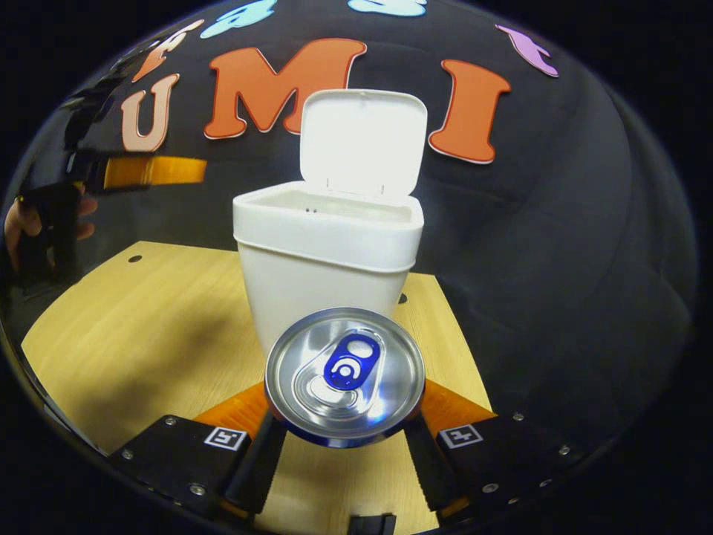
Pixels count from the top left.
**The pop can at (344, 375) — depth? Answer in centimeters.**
approximately 9.1 cm

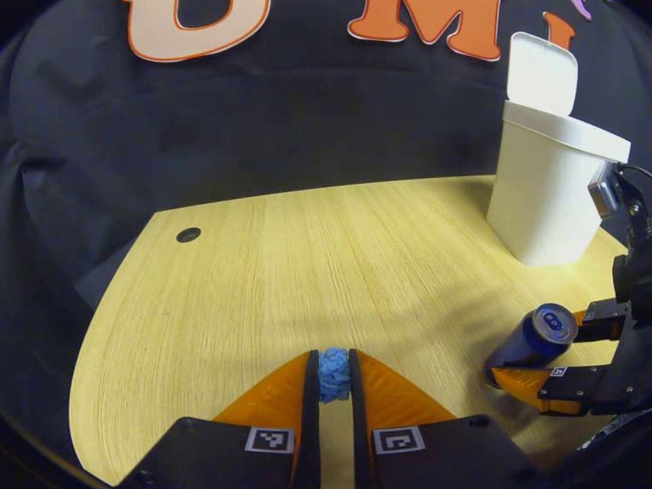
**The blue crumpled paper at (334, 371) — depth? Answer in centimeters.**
approximately 11.3 cm

